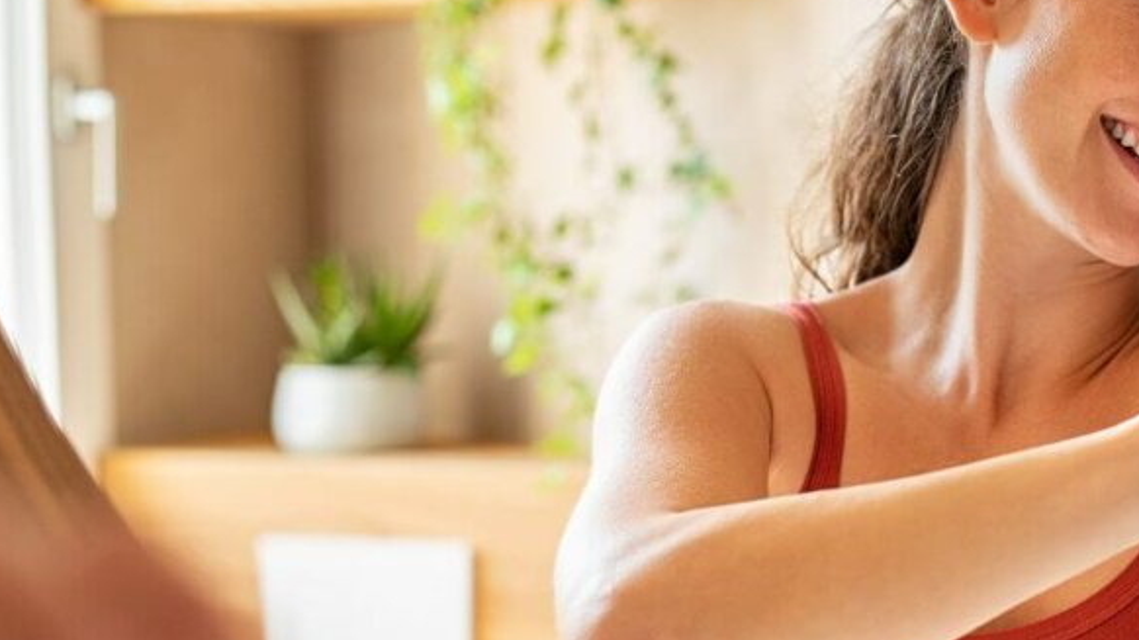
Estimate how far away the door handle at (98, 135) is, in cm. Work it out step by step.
Edge pixels: (91, 86), (96, 221)
Actual size ≈ 14.0 cm
Size in the image = sqrt((96 - 91)^2 + (221 - 86)^2) = 135 px
Focal length ≈ 1980 px
Distance from the camera = focal length * actual size / size in the image = 1980 * 14.0 / 135 = 205.3 cm
